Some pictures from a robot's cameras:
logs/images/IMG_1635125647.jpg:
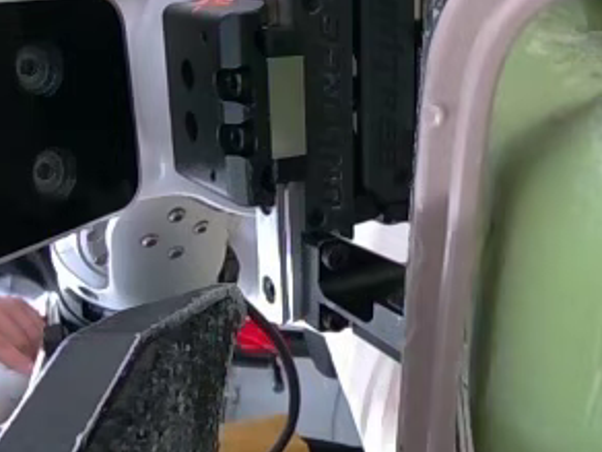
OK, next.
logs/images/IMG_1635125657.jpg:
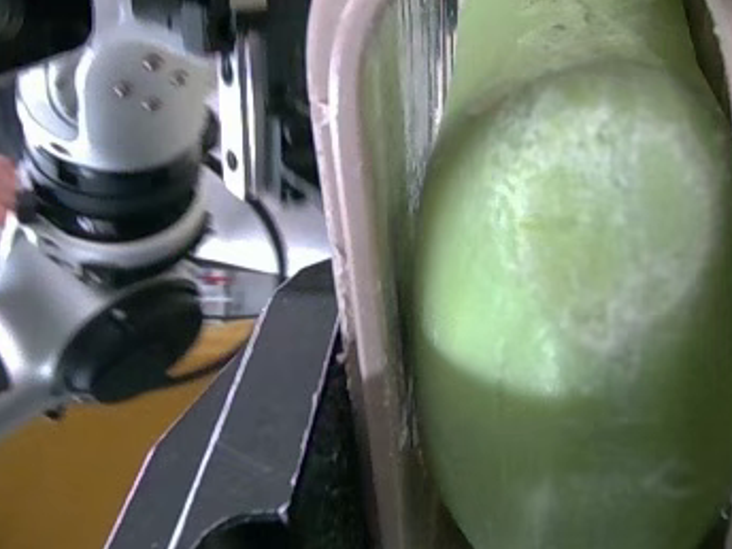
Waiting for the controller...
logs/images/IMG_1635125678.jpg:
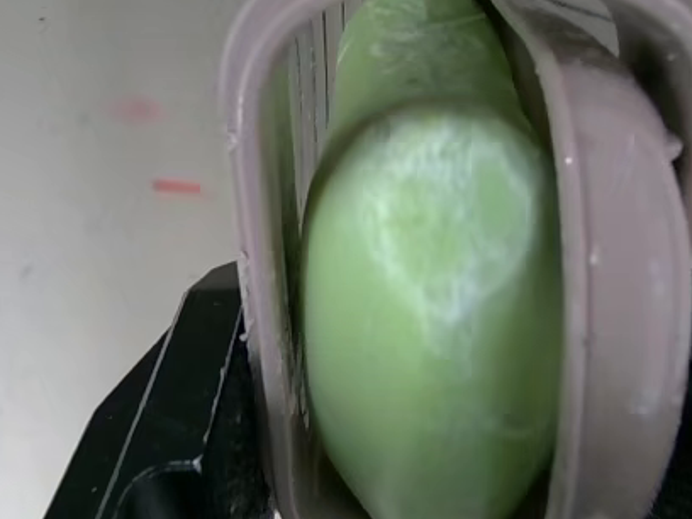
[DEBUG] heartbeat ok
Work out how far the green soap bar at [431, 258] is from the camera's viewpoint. Roughly 5 cm from the viewpoint.
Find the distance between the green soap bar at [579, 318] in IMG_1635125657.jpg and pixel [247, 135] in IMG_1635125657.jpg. Around 13 cm, point to point.
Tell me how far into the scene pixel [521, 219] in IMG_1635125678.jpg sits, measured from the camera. About 5 cm from the camera.
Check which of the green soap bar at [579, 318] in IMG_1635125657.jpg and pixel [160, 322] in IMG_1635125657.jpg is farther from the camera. It would be pixel [160, 322] in IMG_1635125657.jpg.
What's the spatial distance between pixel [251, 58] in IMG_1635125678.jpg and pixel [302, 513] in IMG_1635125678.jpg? My estimate is 5 cm.
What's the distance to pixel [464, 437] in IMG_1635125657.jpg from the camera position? Looks like 6 cm.
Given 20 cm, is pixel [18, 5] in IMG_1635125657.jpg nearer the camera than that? yes
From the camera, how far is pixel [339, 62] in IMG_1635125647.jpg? Its depth is about 15 cm.
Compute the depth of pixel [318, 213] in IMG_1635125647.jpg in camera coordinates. I'd estimate 16 cm.
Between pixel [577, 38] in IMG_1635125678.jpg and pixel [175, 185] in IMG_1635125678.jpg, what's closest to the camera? Pixel [577, 38] in IMG_1635125678.jpg is closest.
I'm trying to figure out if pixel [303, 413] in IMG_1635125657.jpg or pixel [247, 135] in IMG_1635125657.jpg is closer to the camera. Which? Going with pixel [303, 413] in IMG_1635125657.jpg.
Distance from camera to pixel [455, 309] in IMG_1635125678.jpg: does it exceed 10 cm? no
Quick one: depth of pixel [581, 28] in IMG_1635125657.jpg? It's 6 cm away.
